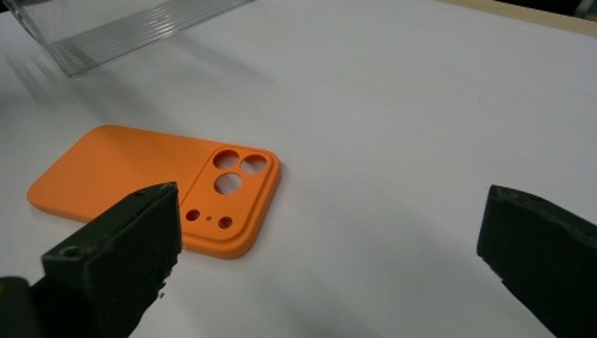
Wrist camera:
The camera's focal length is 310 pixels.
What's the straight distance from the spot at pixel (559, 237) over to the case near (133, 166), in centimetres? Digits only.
21.4
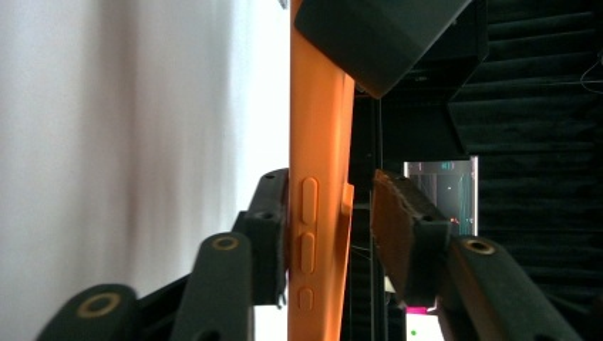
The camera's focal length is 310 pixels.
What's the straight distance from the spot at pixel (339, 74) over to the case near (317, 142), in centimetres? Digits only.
1.7
